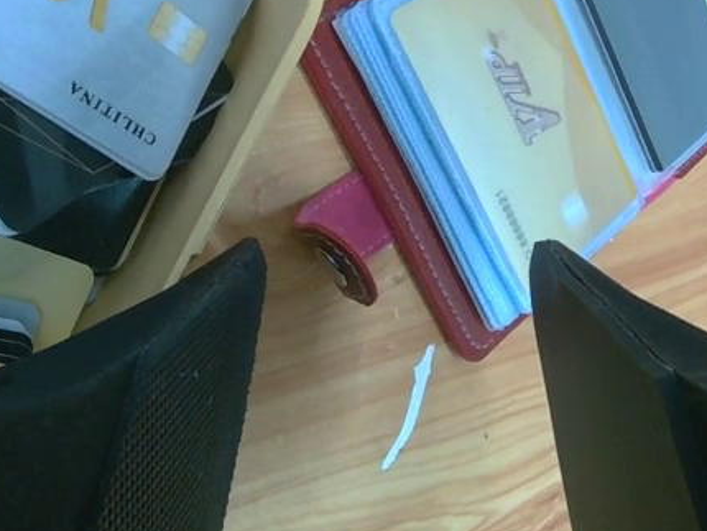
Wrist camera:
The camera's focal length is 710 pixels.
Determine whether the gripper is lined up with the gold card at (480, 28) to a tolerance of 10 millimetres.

No

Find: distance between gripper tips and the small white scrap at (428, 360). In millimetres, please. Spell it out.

Fifty-five millimetres

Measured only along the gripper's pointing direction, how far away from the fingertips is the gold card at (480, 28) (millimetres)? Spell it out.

Sixty-nine millimetres

